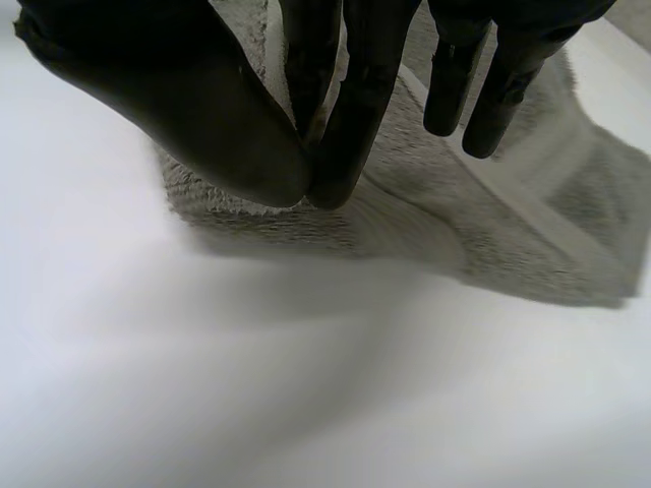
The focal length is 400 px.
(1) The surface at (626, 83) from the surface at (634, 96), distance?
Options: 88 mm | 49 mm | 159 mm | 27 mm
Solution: 27 mm
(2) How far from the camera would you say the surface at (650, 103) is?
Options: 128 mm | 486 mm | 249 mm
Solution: 486 mm
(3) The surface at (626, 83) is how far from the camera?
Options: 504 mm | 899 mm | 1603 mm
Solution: 504 mm
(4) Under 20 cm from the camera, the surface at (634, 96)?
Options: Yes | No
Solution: No
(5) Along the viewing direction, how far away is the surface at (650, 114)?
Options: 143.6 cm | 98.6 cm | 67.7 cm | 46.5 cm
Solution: 46.5 cm
